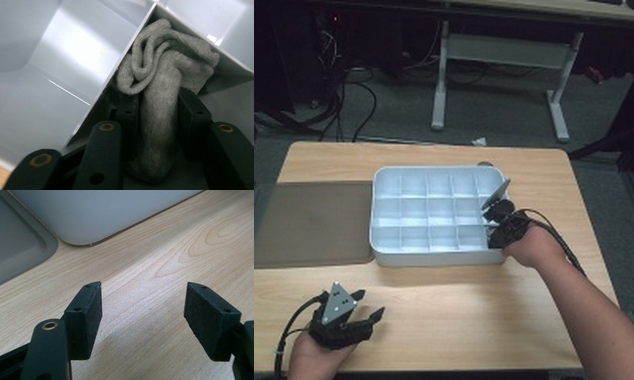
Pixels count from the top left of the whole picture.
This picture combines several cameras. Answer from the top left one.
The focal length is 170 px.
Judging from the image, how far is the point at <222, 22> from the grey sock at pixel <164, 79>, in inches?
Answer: 3.3 in.
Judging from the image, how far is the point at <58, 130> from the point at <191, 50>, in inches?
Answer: 2.9 in.
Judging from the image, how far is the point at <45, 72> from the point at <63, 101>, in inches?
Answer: 1.2 in.
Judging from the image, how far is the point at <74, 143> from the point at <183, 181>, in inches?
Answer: 2.1 in.
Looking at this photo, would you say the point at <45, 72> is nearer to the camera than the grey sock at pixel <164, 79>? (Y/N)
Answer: N.
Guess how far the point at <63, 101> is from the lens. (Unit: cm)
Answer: 11.9 cm.
